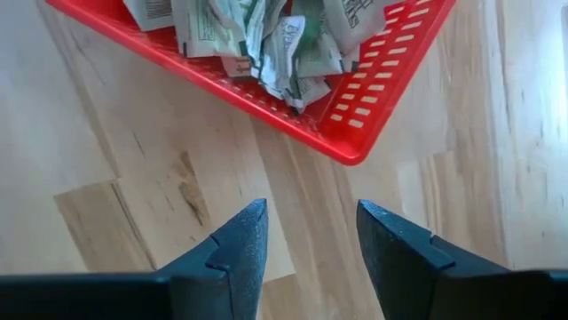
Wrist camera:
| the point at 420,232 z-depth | 7.7 centimeters |
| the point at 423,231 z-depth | 7.8 centimeters |
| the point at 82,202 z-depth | 18.5 centimeters |
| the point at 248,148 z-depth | 19.0 centimeters |
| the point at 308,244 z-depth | 20.8 centimeters |
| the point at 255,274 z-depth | 8.3 centimeters |
